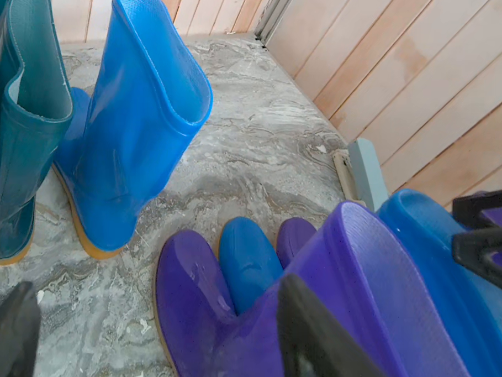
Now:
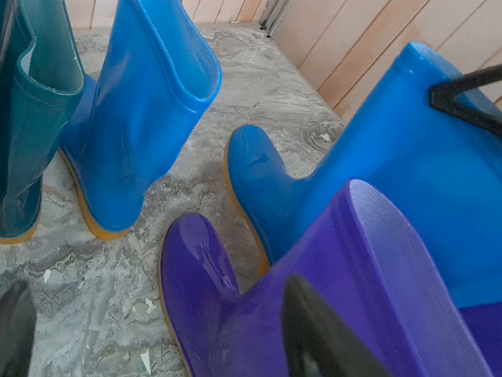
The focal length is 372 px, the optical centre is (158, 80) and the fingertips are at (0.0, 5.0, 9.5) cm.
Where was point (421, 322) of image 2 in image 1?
[415, 350]
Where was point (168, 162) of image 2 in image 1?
[160, 183]
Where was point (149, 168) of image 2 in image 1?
[141, 189]
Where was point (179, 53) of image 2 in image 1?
[170, 75]
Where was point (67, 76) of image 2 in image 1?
[56, 102]
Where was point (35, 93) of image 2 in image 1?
[23, 121]
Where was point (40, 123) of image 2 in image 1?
[28, 149]
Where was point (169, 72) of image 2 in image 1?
[160, 95]
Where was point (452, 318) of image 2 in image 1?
[446, 346]
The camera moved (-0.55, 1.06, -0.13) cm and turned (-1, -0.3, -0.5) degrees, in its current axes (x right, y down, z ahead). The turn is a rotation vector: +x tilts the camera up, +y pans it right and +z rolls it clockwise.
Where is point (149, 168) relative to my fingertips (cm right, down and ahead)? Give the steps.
Same point in image 1: (141, 189)
Lens distortion: small, but non-square pixels can throw off triangulation
Depth ≈ 33.9 cm
Right of the camera ≈ -0.8 cm
Down from the camera ≈ 7.5 cm
Offset = (right, down, depth) − fingertips = (-0.8, 7.5, 33.9) − (0.0, 5.0, 9.5) = (-0.8, 2.5, 24.4) cm
Between the fingers? no
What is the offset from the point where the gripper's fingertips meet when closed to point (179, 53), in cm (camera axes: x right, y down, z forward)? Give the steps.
Same point in image 1: (170, 75)
Lens distortion: small, but non-square pixels can throw off triangulation
Depth ≈ 30.7 cm
Right of the camera = (x − centre x) × depth ÷ focal length = (179 − 158) × 30.7 ÷ 372 = 1.7 cm
Down from the camera = (y − centre y) × depth ÷ focal length = (53 − 80) × 30.7 ÷ 372 = -2.2 cm
Offset = (right, down, depth) − fingertips = (1.7, -2.2, 30.7) − (0.0, 5.0, 9.5) = (1.7, -7.2, 21.2) cm
Between the fingers? no
